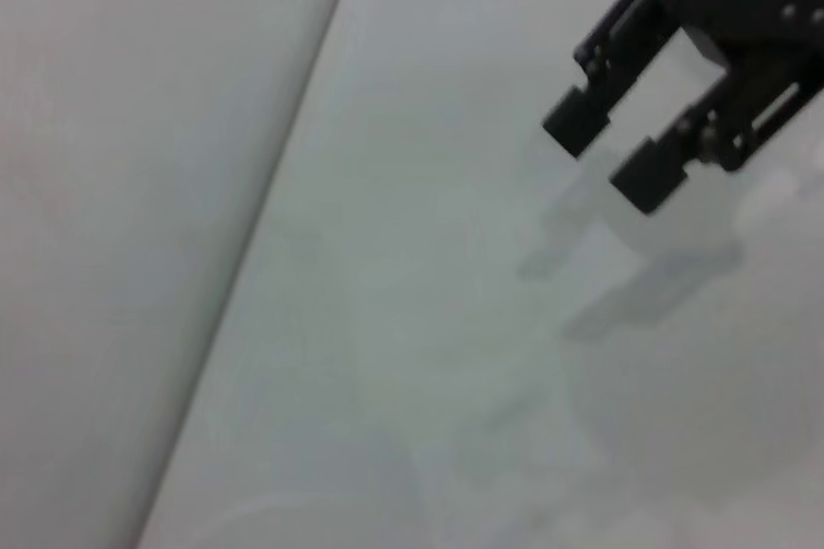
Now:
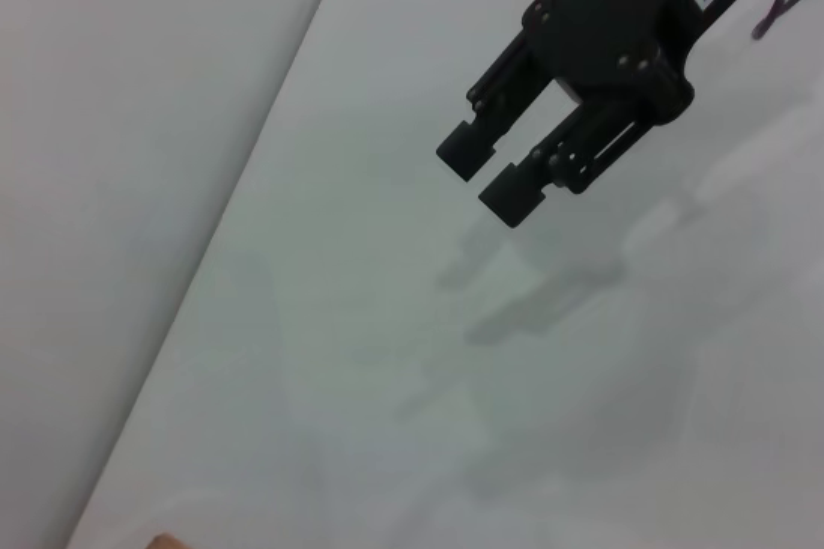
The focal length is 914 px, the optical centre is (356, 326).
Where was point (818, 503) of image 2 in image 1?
out of view
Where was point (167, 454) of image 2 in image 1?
[235, 457]
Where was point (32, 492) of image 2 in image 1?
[93, 500]
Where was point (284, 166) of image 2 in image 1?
[341, 140]
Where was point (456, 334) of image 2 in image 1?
[550, 325]
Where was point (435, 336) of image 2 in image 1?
[526, 327]
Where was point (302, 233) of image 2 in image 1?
[367, 214]
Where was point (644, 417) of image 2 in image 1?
[776, 417]
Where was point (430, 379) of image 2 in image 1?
[525, 375]
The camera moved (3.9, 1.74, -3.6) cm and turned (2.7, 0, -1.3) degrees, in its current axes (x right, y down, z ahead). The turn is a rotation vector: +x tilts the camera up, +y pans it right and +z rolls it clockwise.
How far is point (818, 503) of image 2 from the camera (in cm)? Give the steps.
Same point in image 1: out of view, so can't triangulate
Depth ≈ 34.6 cm
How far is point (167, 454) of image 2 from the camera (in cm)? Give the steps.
Same point in image 1: (235, 457)
Lens distortion: small
Without the rotation = (235, 457) rotated by (-2.7, 0, 1.3) degrees = (231, 498)
Shift in x = 231 − 167 = 64 px
Pixels from centre = 231 − 356 = -125 px
Depth = (focal length × move right − pixels from centre × move ahead) / shift = (914 × 3.9 − (-125) × (-3.6)) / 64 = (3564.6 − 450) / 64 = 3114.6 / 64 = 48.7 cm
